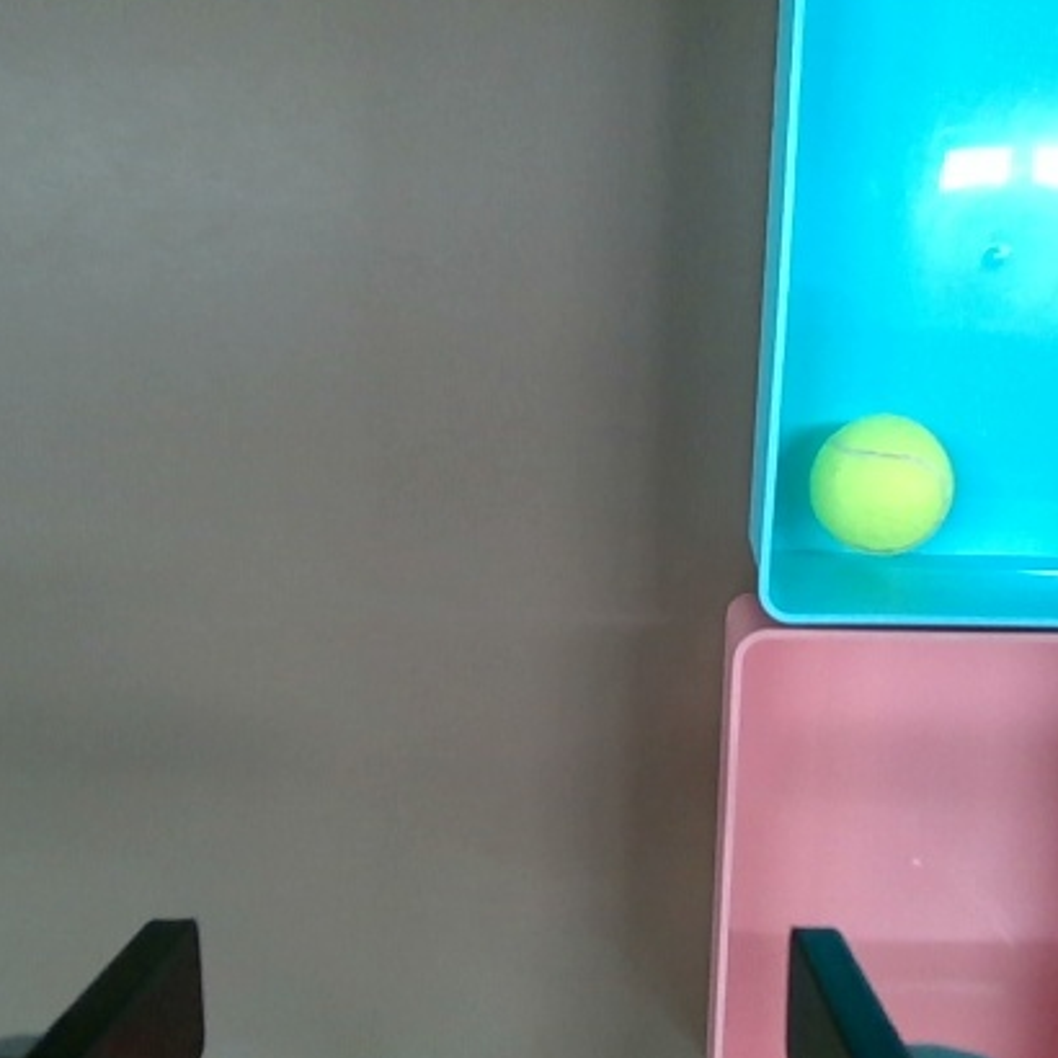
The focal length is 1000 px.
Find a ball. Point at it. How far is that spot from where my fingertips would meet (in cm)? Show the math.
Where the fingertips would meet: pixel (503, 948), depth ≈ 16.4 cm
Ball: pixel (883, 483), depth ≈ 46.3 cm
Forward = object depth - fingertip depth = 46.3 - 16.4 = 29.9 cm
Right of the fingertips ≈ 15.7 cm
Down from the fingertips ≈ -10.7 cm
Distance = √(forward² + right² + down²) = √(29.9² + 15.7² + (-10.7)²) = 35.4 cm
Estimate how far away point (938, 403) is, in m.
0.510
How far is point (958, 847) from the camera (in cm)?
56.5
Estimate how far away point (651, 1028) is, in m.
0.597
